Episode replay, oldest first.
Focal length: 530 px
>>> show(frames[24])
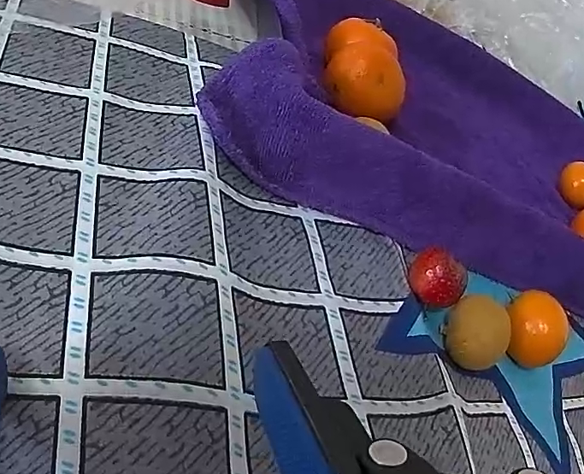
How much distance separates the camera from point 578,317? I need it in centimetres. approximately 26.5 centimeters
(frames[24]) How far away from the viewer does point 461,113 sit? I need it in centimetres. approximately 34.4 centimeters
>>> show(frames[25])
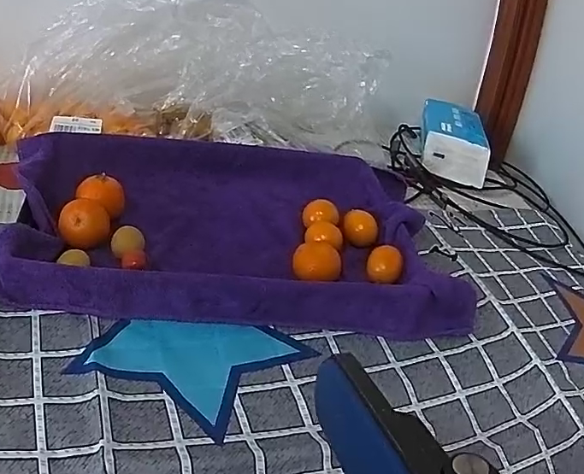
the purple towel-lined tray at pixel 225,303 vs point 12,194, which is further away point 12,194
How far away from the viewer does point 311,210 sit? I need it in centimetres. approximately 47.2 centimeters
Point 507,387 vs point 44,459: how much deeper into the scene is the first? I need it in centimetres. approximately 13.4 centimeters
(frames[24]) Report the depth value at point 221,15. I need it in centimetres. approximately 29.1 centimeters
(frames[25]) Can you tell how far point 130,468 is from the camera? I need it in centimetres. approximately 26.1 centimeters
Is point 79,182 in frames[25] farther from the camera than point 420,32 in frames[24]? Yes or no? yes
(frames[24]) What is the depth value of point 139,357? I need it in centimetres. approximately 12.6 centimeters
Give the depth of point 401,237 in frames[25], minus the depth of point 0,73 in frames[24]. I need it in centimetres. 29.8 centimeters
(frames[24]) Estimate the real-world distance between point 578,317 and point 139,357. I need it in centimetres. approximately 24.6 centimeters
